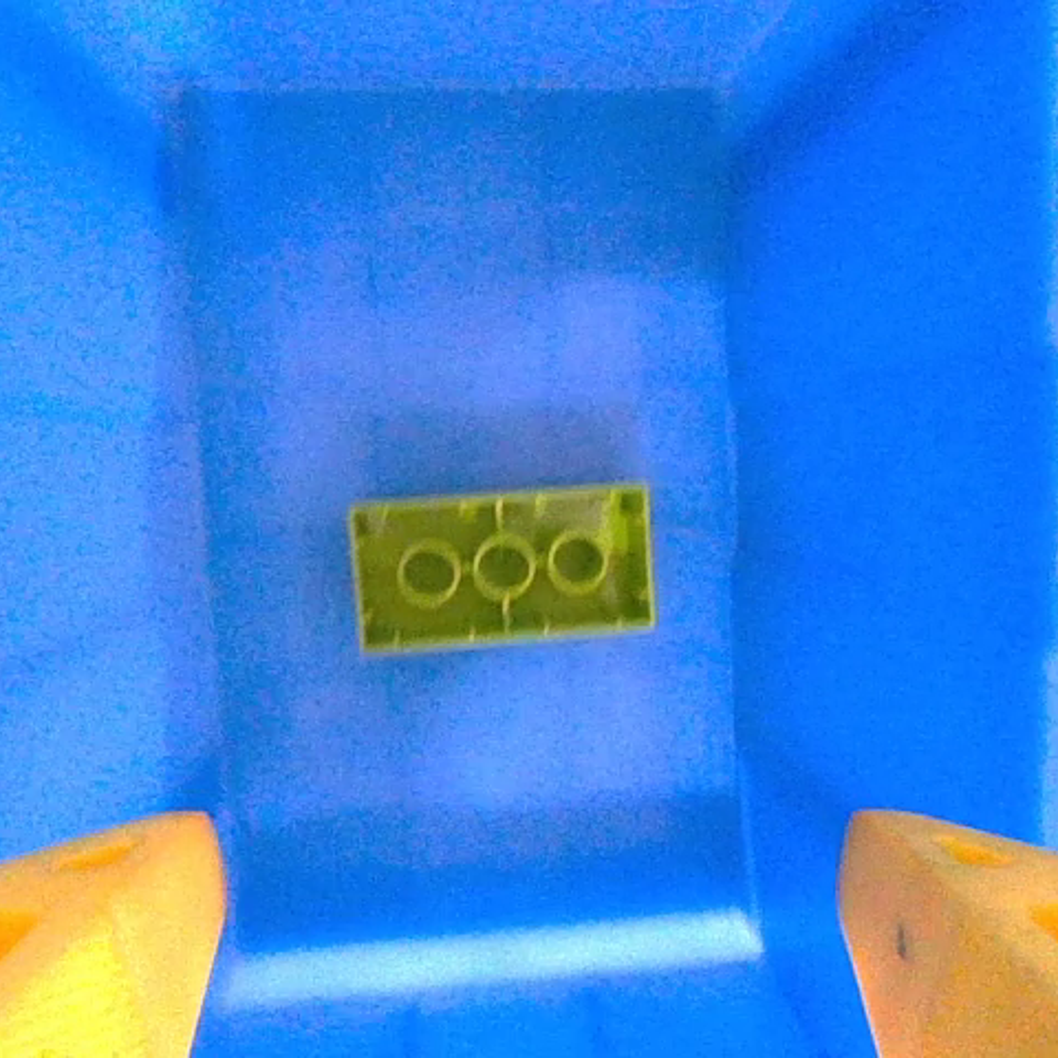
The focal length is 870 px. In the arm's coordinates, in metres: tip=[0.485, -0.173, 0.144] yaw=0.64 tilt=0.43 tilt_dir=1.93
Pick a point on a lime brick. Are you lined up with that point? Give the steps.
Lime brick: at (503, 569)
Going straight down, the gripper lands at: (465, 657)
Offset right in the picture ~ 0.007 m
Offset up in the picture ~ 0.022 m
Picture right, in the arm's axes = (cos(yaw), sin(yaw)) = (cos(0.64), sin(0.64)) = (0.802, 0.597)
Picture up, in the arm's axes = (-sin(yaw), cos(yaw)) = (-0.597, 0.802)
Move = offset right * picture right + offset up * picture up = 0.007 * (0.802, 0.597) + 0.022 * (-0.597, 0.802) = (-0.008, 0.022) m
Goal = tip + move = (0.485, -0.173) + (-0.008, 0.022) = (0.477, -0.151) m
Distance to move = sqrt((-0.008)**2 + 0.022**2) = 0.023 m
Lined up (within 0.02 m)? 0.023 >= 0.02, so no
